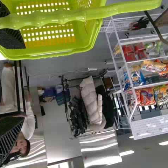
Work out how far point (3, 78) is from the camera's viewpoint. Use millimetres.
2105 millimetres
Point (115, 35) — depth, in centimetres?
215.1 centimetres
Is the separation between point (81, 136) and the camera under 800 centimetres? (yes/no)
yes
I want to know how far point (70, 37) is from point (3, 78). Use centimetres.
209.6 centimetres
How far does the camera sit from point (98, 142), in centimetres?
369.1 centimetres
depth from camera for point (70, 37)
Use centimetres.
42.2 centimetres
